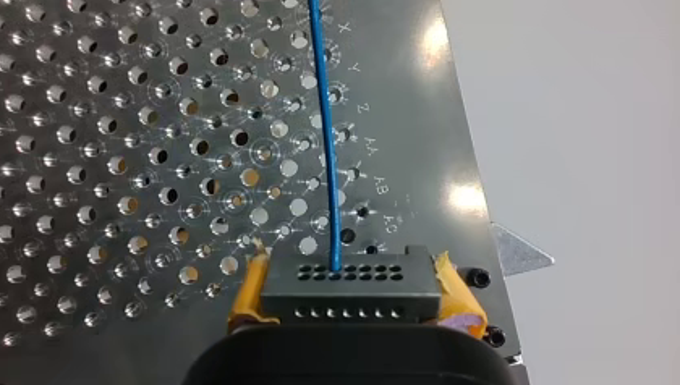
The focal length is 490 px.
Pixel (154, 314) sits 23.8 centimeters from the camera.
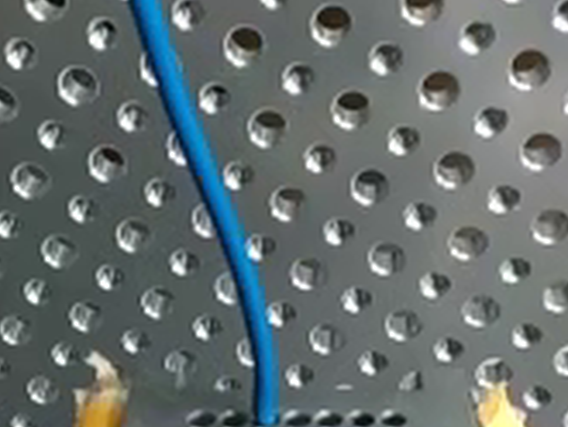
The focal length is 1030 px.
Pixel (500, 22) sits 23.0 centimeters from the camera.
